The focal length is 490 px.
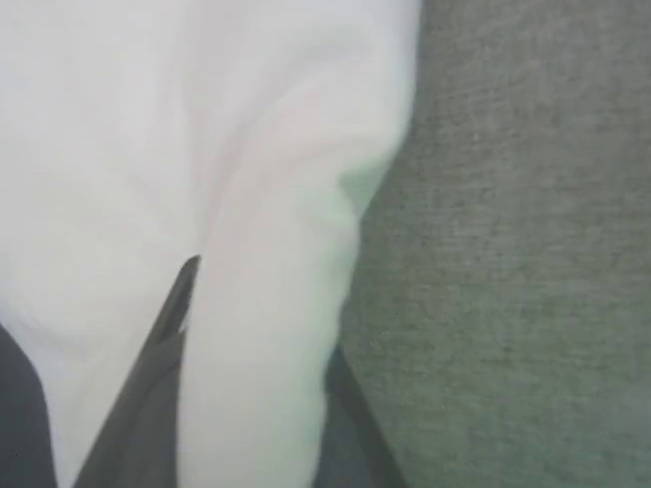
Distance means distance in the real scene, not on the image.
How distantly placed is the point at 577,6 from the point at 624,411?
2.75 inches

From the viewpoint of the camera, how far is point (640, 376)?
92 mm

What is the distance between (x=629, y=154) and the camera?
0.302 feet

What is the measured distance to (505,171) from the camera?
0.324 ft

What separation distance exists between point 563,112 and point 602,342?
40mm

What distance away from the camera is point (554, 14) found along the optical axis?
0.316 ft

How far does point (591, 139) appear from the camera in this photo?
0.094 m

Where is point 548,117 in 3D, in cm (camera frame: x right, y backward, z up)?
(3.9, -9.7, 2.3)

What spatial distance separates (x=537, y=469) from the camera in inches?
3.78

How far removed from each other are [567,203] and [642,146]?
14 mm

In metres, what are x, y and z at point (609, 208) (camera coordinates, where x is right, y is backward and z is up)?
(0.046, -0.093, 0.006)

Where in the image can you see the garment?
[83, 118]

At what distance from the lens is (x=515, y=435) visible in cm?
9.7

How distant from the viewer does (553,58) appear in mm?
96
